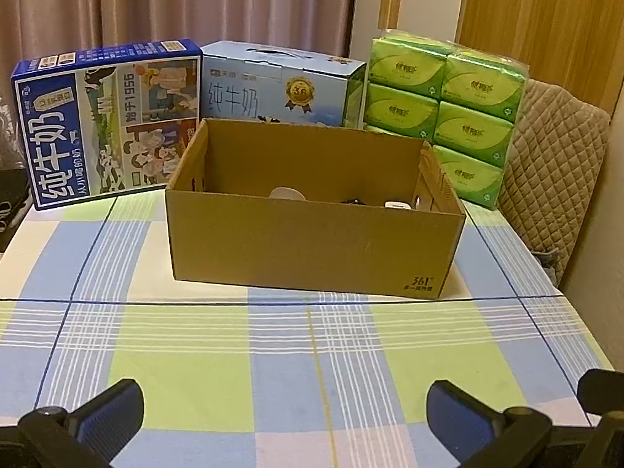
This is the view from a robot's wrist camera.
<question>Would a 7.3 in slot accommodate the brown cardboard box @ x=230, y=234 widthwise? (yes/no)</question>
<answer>No.</answer>
